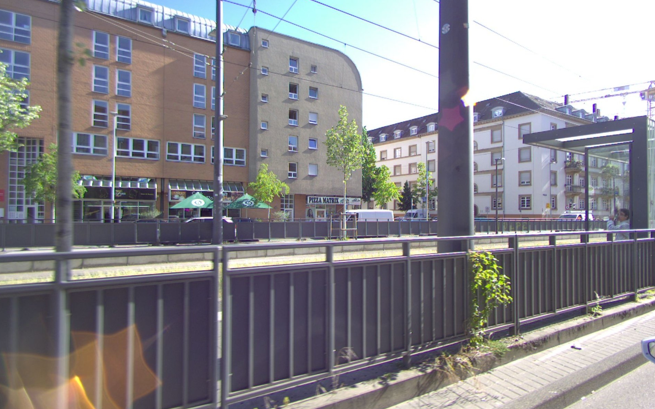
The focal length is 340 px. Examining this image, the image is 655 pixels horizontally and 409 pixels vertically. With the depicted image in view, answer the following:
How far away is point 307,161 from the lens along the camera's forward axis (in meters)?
37.0

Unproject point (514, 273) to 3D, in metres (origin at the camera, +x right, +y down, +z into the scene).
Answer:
(1.85, 0.66, 3.33)

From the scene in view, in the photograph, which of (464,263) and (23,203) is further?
(23,203)

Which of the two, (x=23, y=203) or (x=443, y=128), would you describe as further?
(x=23, y=203)

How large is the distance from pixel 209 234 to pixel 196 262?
446 cm

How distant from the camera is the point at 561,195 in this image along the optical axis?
4795 centimetres

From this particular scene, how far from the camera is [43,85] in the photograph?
6.93 ft

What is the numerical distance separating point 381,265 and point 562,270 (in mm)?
5667

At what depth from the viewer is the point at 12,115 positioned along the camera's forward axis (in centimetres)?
1004

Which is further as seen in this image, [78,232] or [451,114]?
[78,232]

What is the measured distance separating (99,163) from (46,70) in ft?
102

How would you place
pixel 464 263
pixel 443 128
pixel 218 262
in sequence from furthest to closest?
1. pixel 218 262
2. pixel 443 128
3. pixel 464 263

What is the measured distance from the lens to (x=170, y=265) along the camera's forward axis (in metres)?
9.03

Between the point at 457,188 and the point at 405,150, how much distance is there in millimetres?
61488

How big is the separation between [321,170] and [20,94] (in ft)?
94.0

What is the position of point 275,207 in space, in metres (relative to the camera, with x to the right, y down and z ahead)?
(-5.58, 0.27, 36.40)

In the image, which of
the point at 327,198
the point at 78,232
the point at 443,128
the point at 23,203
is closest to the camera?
the point at 443,128

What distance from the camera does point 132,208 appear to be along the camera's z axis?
2994 cm

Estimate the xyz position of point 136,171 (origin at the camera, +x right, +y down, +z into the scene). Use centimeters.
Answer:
(-1647, -276, 2939)

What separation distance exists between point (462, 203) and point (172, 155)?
34.8 metres

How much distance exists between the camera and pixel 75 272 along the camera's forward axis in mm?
7982

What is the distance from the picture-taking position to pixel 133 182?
2918 centimetres

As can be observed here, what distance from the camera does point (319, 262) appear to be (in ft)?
32.4
